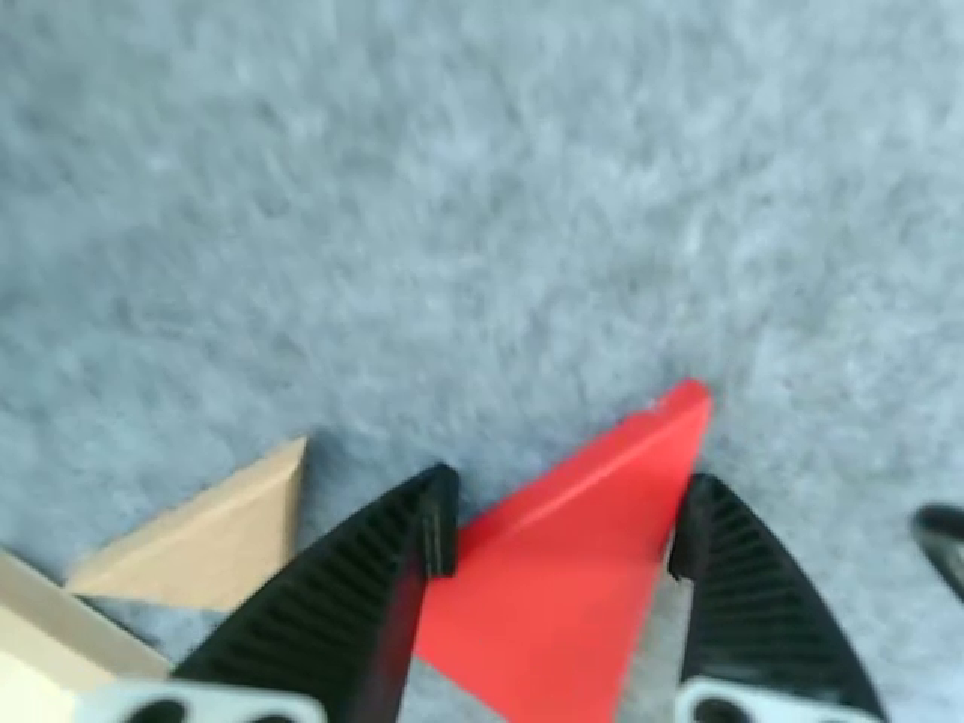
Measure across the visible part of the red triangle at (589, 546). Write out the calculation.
True size ≈ 3.0 cm
Edge pixels: (484, 513), (659, 569)
Apparent size = √((659 − 484)² + (569 − 513)²) = 184 px
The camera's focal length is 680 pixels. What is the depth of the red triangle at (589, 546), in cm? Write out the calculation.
Depth = focal length × true size / apparent size = 680 × 3.0 / 184 = 11.1 cm
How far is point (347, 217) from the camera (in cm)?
8.7
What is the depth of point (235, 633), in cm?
8.2
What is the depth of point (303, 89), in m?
0.079
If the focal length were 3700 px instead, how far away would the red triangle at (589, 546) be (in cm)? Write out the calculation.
Depth = focal length × true size / apparent size = 3700 × 3.0 / 184 = 60.3 cm
